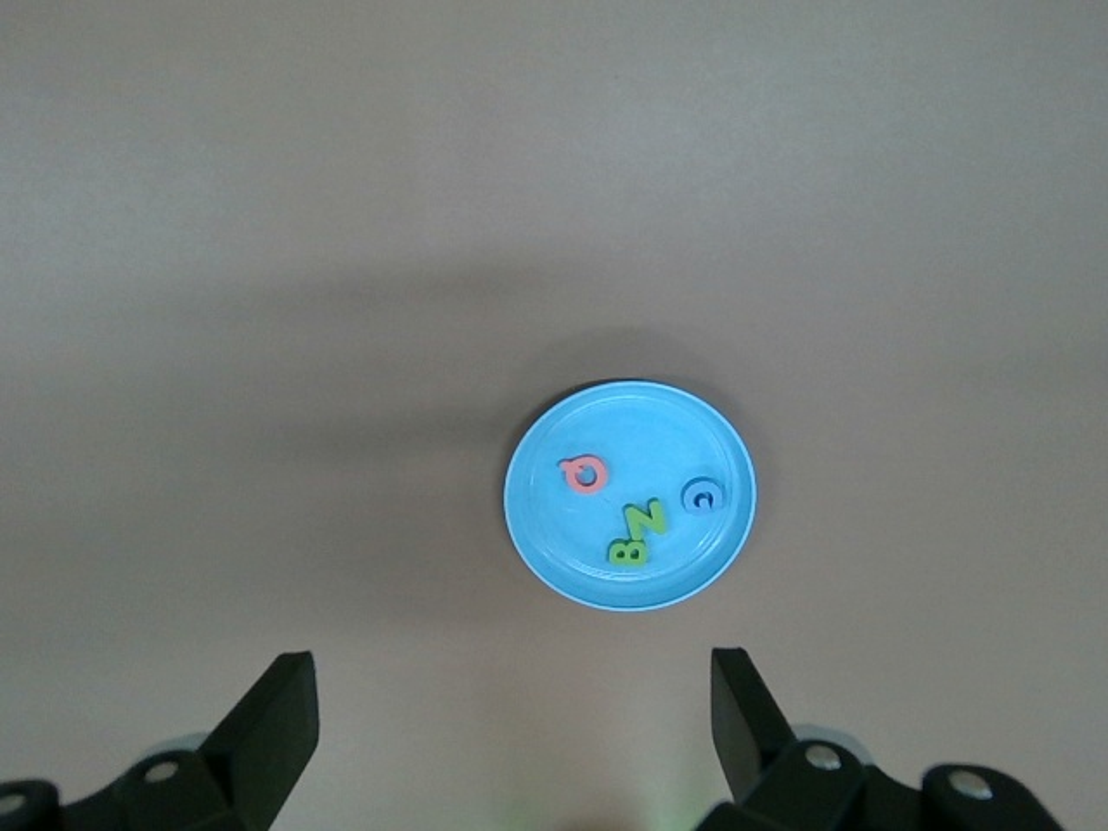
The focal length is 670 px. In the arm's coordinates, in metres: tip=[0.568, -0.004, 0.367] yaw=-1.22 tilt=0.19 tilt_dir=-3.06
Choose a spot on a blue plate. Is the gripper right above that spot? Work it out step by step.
Blue plate: at (631, 433)
Where the gripper would land: (562, 355)
Gap right in the picture ≈ 0.054 m
Gap up in the picture ≈ -0.063 m
Picture right, in the arm's axes = (cos(yaw), sin(yaw)) = (cos(-1.22), sin(-1.22)) = (0.344, -0.939)
Picture up, in the arm's axes = (-sin(yaw), cos(yaw)) = (0.939, 0.344)
Move = gap right · picture right + gap up · picture up = 0.054 · (0.344, -0.939) + (-0.063) · (0.939, 0.344) = (-0.041, -0.072) m
Goal = tip + move = (0.568, -0.004) + (-0.041, -0.072) = (0.527, -0.076) m
Distance to move = √((-0.041)² + (-0.072)²) = 0.083 m
Lined up (within 0.02 m)? 0.083 ≥ 0.02, so no
